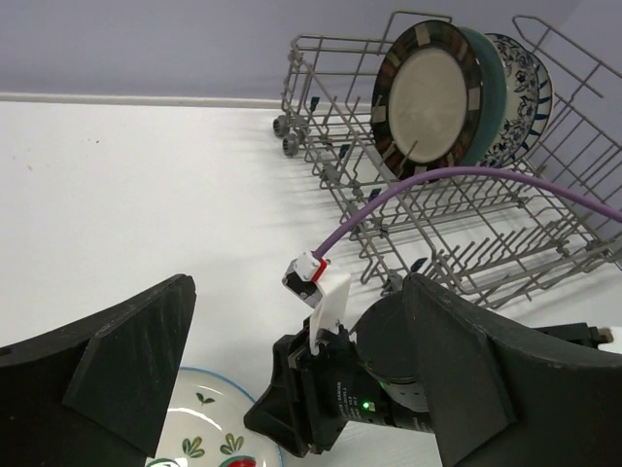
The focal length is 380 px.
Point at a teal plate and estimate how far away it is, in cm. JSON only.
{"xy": [493, 68], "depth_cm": 47.6}
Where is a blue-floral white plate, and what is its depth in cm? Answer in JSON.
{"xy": [503, 153], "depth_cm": 59.1}
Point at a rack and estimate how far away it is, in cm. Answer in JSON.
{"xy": [558, 240], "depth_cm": 62.8}
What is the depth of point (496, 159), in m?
0.600
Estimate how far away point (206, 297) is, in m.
0.442
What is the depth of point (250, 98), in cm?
70.2
